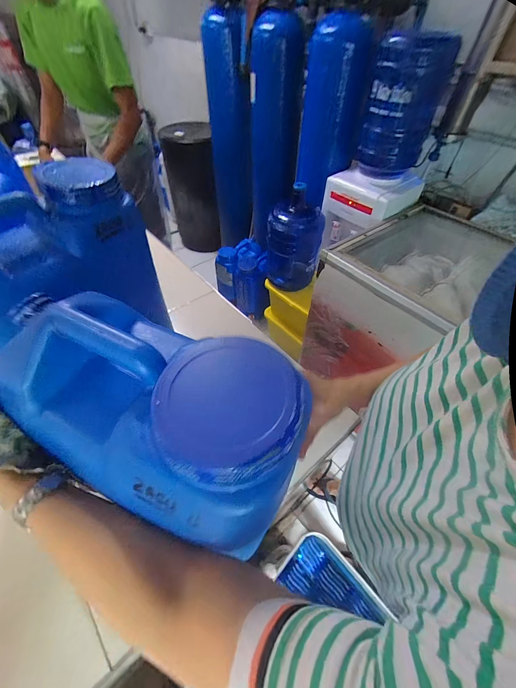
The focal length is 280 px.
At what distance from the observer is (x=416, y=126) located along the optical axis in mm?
1186

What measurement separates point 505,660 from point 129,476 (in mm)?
234

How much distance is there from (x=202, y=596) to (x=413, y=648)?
0.164 m

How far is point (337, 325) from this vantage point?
1.171 metres

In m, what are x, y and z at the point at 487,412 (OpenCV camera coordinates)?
(0.165, 0.049, 0.201)

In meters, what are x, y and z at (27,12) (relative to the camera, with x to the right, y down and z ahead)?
(-0.943, -1.356, 1.140)

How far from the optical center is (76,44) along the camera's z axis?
3.649ft

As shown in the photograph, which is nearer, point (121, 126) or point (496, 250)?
point (496, 250)

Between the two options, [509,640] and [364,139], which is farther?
[364,139]

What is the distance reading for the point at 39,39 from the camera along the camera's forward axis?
117.2 centimetres

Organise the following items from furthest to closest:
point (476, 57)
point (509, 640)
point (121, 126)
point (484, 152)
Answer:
1. point (121, 126)
2. point (484, 152)
3. point (476, 57)
4. point (509, 640)

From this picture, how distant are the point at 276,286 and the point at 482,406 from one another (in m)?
1.518

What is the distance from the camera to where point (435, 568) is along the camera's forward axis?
155mm

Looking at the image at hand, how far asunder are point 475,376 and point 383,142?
1392mm

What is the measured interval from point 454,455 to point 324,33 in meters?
1.694

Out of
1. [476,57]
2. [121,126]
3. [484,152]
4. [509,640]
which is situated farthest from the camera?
[121,126]

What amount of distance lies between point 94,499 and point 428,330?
887 millimetres

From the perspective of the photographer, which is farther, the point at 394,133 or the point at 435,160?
the point at 435,160

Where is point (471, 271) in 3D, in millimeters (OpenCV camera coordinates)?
(830, -283, 1082)

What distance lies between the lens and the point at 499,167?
1229 millimetres

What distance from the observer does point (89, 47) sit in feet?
3.635

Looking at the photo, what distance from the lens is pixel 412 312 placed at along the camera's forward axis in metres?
0.862

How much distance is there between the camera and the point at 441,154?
4.442 feet
